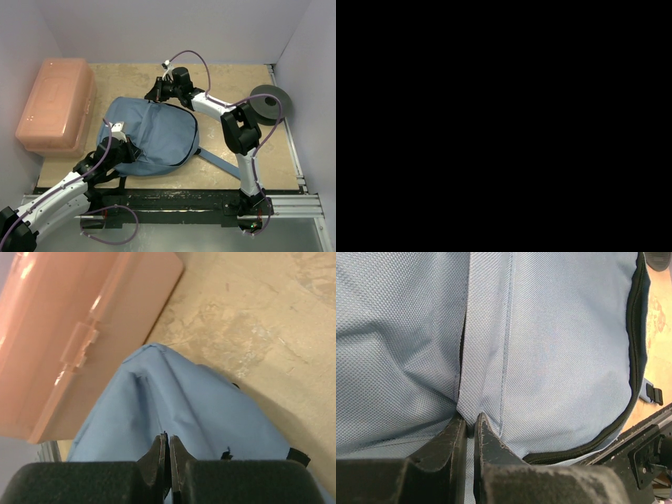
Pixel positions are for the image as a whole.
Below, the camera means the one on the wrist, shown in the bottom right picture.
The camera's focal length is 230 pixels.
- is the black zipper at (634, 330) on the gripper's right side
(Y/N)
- Y
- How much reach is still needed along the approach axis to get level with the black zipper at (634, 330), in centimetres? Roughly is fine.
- approximately 13 cm
